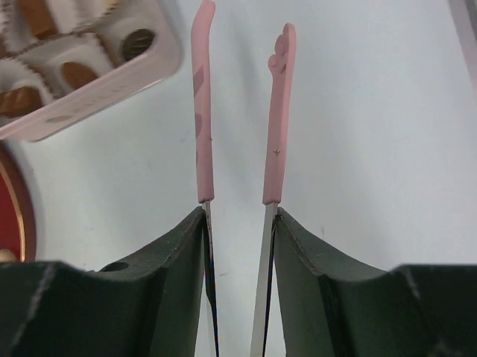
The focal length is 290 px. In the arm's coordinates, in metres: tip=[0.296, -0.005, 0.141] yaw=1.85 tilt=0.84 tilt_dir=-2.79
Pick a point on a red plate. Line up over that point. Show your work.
Red plate: at (17, 219)
Going straight down, the gripper lands at: (251, 191)
Offset right in the image ≈ -0.231 m
Offset up in the image ≈ -0.026 m
Image right, in the arm's axes = (cos(yaw), sin(yaw)) = (cos(1.85), sin(1.85)) = (-0.276, 0.961)
Image up, in the arm's axes = (-sin(yaw), cos(yaw)) = (-0.961, -0.276)
Move = offset right * image right + offset up * image up = -0.231 * (-0.276, 0.961) + (-0.026) * (-0.961, -0.276) = (0.089, -0.215) m
New position = tip + move = (0.296, -0.005) + (0.089, -0.215) = (0.385, -0.220) m
Distance to move = sqrt(0.089^2 + (-0.215)^2) = 0.233 m
Lined up to begin with (within 0.02 m)? 0.233 >= 0.02, so no
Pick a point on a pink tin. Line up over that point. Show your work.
Pink tin: at (153, 66)
Going straight down, the gripper lands at: (251, 191)
Offset right in the image ≈ -0.075 m
Offset up in the image ≈ 0.103 m
Image right, in the arm's axes = (cos(yaw), sin(yaw)) = (cos(1.85), sin(1.85)) = (-0.276, 0.961)
Image up, in the arm's axes = (-sin(yaw), cos(yaw)) = (-0.961, -0.276)
Move = offset right * image right + offset up * image up = -0.075 * (-0.276, 0.961) + 0.103 * (-0.961, -0.276) = (-0.078, -0.101) m
New position = tip + move = (0.296, -0.005) + (-0.078, -0.101) = (0.218, -0.106) m
Distance to move = sqrt((-0.078)^2 + (-0.101)^2) = 0.128 m
Lined up to begin with (within 0.02 m)? 0.128 >= 0.02, so no
